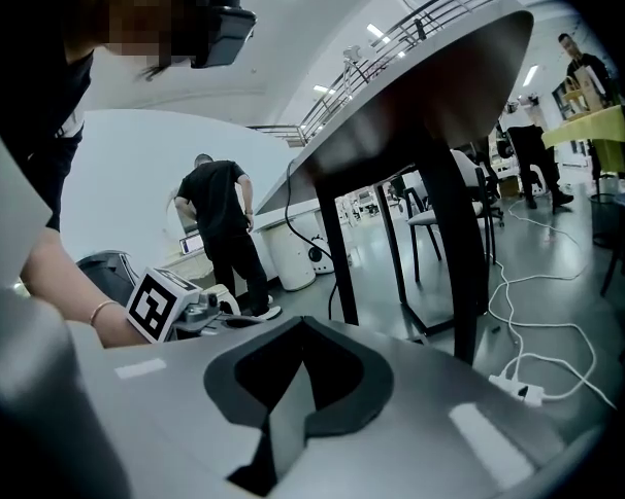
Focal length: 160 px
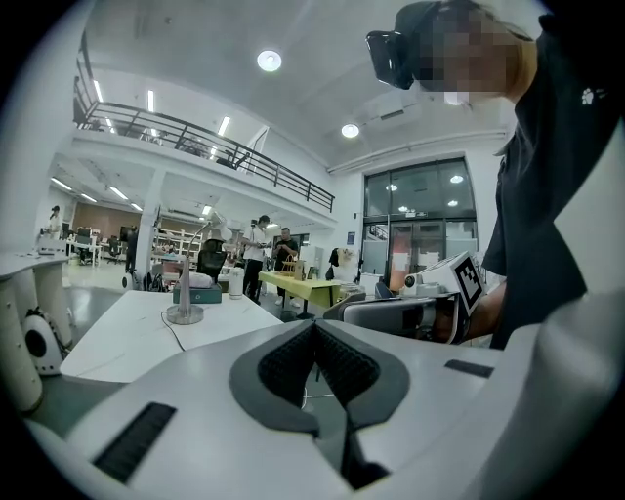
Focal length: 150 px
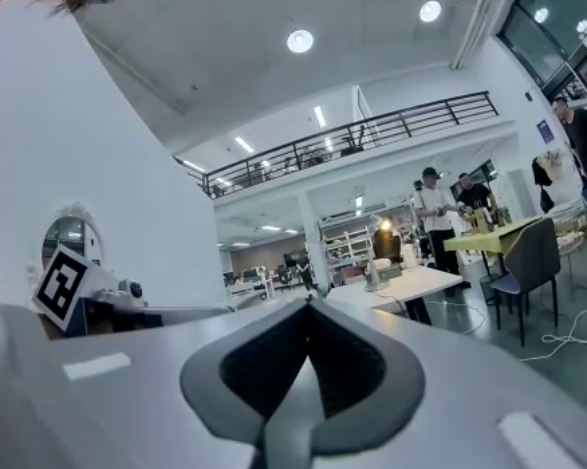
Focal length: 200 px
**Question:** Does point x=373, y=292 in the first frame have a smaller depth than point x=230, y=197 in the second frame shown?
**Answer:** Yep

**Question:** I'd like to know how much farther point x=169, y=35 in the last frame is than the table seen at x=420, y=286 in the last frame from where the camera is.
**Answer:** 1933 mm

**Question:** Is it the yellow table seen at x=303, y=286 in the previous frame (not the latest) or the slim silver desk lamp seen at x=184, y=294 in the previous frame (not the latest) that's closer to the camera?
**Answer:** The slim silver desk lamp

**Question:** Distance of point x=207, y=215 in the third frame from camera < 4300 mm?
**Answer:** Yep

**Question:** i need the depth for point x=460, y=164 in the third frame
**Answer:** 4399 mm

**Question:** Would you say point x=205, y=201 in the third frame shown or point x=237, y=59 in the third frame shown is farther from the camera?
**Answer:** Point x=237, y=59 in the third frame shown

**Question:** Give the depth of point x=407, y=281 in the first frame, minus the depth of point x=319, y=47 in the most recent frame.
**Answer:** -2679 mm

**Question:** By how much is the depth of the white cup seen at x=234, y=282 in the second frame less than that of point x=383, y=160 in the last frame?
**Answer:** 2873 mm

